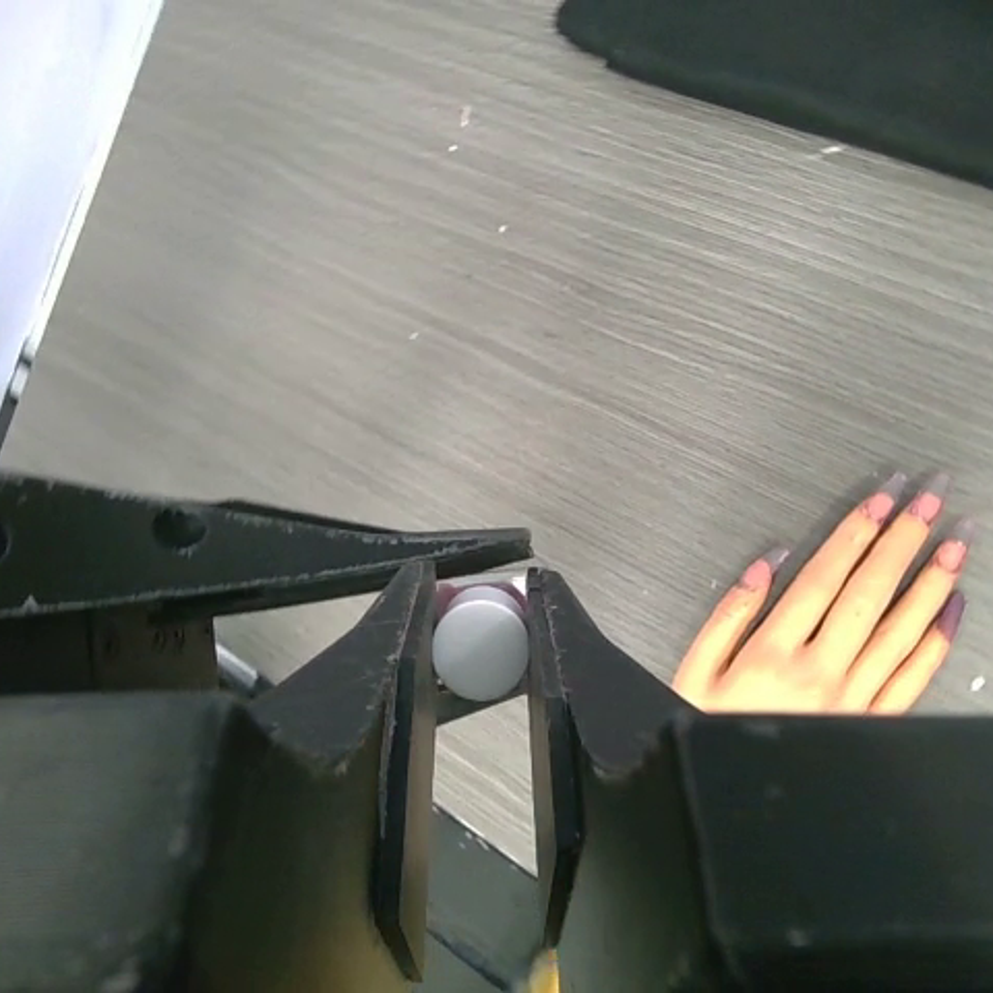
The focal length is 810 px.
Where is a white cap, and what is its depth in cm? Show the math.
Pixel: (483, 650)
Endpoints: (480, 586), (480, 700)
Span in the image = 700 - 586 = 114 px
Actual span ≈ 1.8 cm
Depth = focal length · actual span / span in the image = 810 · 1.8 / 114 = 12.8 cm
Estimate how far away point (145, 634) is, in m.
0.17
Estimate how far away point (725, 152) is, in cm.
37.6
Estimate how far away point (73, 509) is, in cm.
12.3
